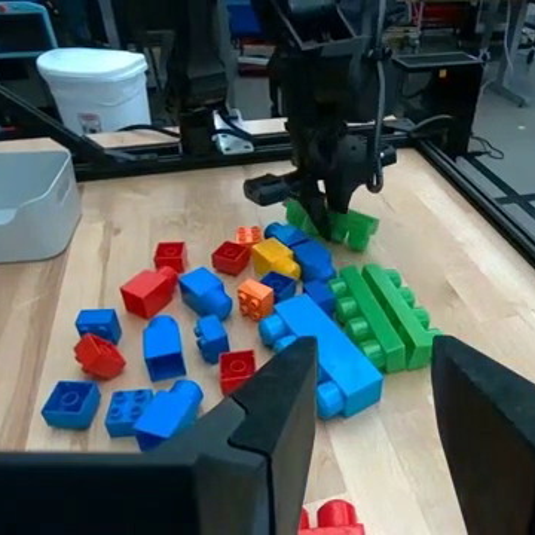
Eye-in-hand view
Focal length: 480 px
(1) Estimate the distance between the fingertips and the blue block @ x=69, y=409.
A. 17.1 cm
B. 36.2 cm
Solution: B.
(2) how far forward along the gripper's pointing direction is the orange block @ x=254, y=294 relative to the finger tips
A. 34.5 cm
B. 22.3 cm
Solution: A.
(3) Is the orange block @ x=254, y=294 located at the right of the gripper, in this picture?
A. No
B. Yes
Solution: A.
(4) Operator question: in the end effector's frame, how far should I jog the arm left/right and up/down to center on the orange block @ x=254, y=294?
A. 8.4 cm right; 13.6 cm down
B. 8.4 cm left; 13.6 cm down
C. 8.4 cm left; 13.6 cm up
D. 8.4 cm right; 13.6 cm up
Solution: B.
